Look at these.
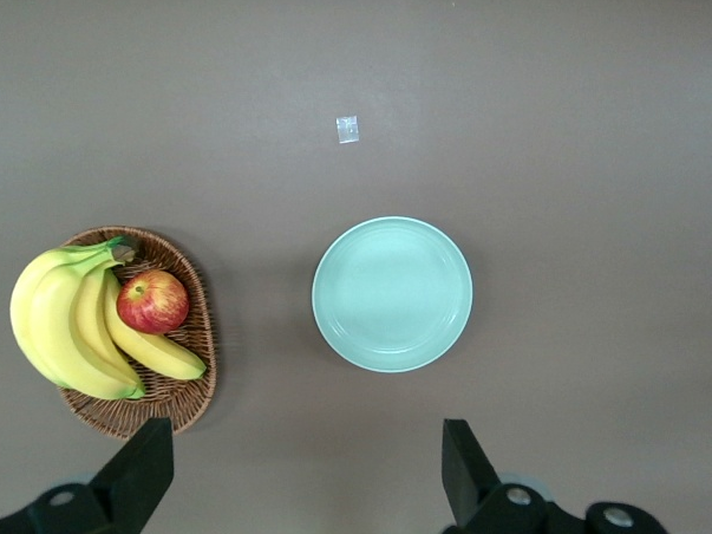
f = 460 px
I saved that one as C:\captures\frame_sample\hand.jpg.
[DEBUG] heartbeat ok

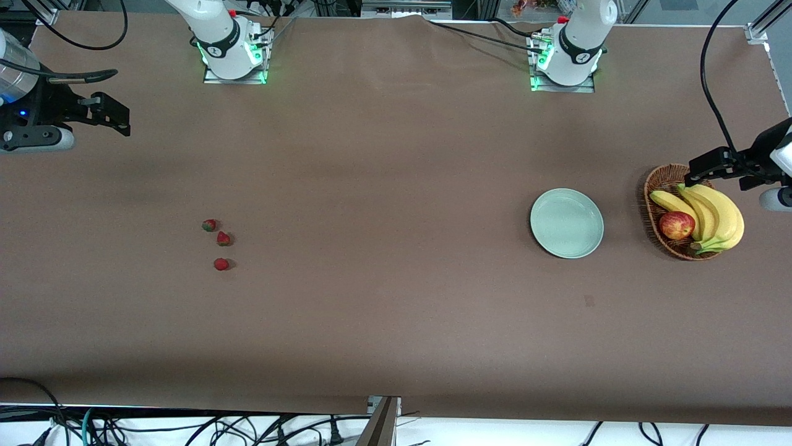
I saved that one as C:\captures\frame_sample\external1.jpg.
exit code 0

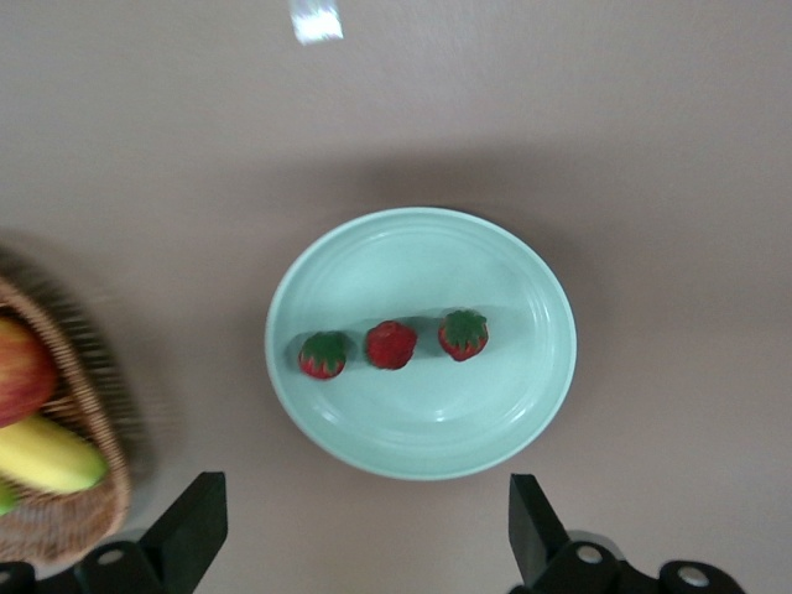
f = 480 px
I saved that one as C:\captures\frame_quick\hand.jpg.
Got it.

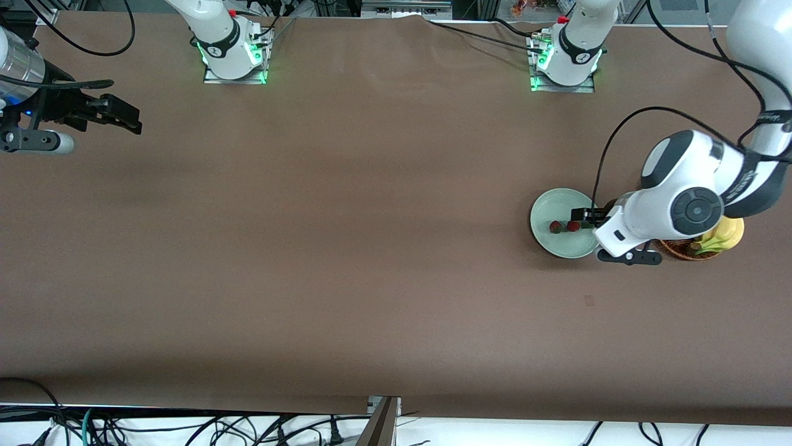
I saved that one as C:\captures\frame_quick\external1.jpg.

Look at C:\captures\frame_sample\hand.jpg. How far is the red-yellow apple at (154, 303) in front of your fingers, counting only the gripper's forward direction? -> About 0.35 m
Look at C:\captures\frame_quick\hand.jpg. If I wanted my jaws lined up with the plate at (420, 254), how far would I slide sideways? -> Right: 0.02 m
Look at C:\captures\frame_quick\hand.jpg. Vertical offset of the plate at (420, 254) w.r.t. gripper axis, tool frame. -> Up: 0.08 m
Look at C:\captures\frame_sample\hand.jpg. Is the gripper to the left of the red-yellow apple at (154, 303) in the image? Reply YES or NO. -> NO
